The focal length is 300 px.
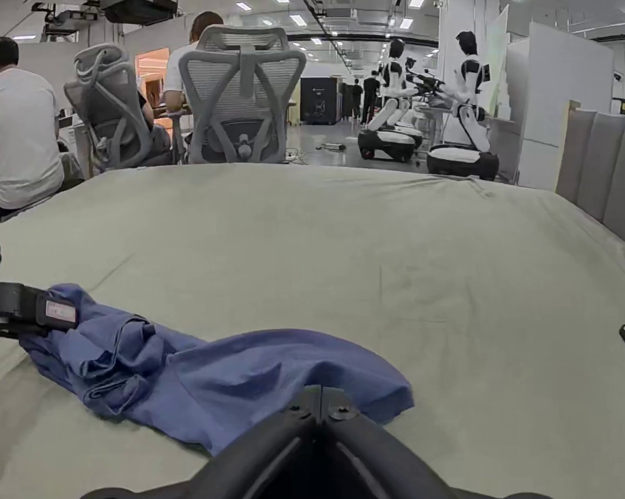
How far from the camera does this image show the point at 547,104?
2.096 meters

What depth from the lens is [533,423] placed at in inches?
7.87

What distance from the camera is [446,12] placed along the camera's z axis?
13.321ft

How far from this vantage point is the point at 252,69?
1026 millimetres

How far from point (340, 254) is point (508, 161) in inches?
125.52

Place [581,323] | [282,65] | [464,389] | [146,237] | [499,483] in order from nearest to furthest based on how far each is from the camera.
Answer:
[499,483]
[464,389]
[581,323]
[146,237]
[282,65]

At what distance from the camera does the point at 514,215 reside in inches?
26.33

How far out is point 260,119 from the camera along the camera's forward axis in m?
1.230

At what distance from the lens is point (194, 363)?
23.4cm

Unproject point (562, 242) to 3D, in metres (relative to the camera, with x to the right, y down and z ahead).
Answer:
(0.566, -0.021, 0.536)

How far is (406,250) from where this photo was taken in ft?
1.642

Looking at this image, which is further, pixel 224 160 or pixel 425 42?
pixel 425 42

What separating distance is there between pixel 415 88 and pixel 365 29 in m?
5.082

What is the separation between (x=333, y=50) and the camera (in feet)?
21.484

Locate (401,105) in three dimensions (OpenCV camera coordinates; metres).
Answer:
(1.072, -1.770, 3.346)

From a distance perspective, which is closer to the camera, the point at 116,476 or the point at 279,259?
the point at 116,476

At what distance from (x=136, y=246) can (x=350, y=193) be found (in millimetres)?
526

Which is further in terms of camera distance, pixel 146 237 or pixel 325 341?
pixel 146 237

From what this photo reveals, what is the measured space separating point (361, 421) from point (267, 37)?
126.3 cm

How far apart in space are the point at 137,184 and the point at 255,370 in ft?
3.229

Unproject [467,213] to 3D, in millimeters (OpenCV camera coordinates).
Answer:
(378, -91, 677)

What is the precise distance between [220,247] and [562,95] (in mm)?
3260

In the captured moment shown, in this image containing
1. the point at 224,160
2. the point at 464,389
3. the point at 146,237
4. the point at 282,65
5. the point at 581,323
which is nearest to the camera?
the point at 464,389
